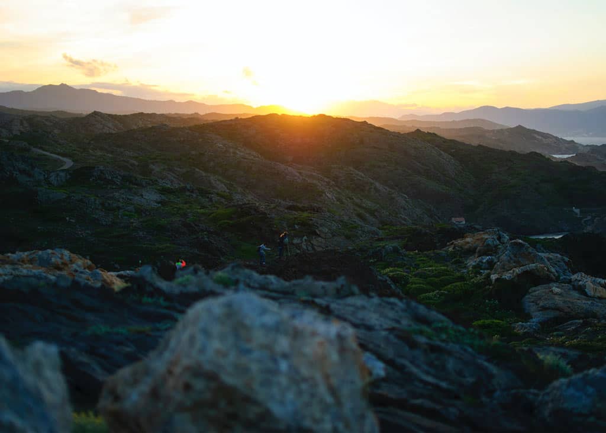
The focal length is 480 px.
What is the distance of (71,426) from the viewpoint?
8414 millimetres

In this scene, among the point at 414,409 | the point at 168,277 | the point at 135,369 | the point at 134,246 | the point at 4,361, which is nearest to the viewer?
the point at 4,361

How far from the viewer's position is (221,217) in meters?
64.5

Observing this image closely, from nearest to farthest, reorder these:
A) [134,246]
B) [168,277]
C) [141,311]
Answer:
[141,311] → [168,277] → [134,246]

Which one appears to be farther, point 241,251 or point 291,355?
point 241,251

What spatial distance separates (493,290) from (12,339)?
1302 inches

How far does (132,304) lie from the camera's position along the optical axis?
1750 cm

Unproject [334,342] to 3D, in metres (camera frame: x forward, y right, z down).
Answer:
(8.58, 0.56, 2.23)

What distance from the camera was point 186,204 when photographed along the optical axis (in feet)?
246

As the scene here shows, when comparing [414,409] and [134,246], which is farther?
[134,246]

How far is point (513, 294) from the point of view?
1441 inches

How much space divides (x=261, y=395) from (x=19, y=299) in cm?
1376

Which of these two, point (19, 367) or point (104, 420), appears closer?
point (19, 367)

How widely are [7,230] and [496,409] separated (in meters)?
49.4

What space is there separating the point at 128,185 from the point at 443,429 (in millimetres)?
73872

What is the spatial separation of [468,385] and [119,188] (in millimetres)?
69854

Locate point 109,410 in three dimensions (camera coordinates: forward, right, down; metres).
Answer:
(8.59, -3.46, 3.46)

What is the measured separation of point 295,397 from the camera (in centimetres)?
769

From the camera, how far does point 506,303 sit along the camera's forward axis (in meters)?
35.9

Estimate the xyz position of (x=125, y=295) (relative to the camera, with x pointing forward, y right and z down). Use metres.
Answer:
(18.23, -6.73, 3.00)

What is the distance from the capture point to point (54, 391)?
8.05 metres

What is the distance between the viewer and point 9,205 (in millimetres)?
57094

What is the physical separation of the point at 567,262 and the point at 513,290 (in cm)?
1651
